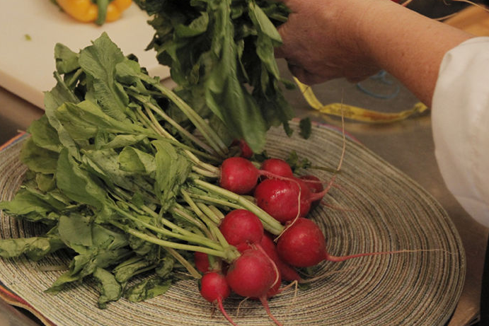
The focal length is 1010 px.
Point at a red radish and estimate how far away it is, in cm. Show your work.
Pixel: (311, 245)
Opposite edges: (278, 241), (422, 251)
Size in pixels = √((422 - 278)² + (251 - 241)²) = 144 px
Real size ≈ 12.2 cm
Distance = focal length · real size / size in pixels = 1010 · 12.2 / 144 = 85.6 cm
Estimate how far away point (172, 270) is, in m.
0.859
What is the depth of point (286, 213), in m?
0.871
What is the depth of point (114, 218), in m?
0.829
